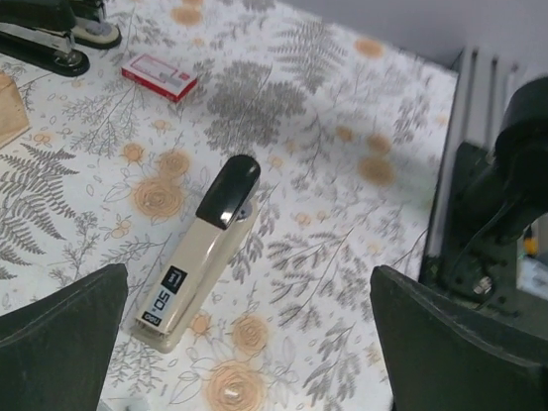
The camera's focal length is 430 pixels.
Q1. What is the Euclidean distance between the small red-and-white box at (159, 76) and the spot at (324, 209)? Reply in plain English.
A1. Close to 22cm.

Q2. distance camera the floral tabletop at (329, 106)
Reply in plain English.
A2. 49cm or so.

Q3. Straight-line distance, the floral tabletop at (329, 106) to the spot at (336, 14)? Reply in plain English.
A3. The distance is about 24cm.

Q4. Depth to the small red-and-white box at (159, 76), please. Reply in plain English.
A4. The small red-and-white box at (159, 76) sits about 44cm away.

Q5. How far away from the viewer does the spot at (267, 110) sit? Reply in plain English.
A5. 46cm or so.

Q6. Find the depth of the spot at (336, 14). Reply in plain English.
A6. The camera is 65cm from the spot at (336, 14).

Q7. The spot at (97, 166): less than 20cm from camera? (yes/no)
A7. No.

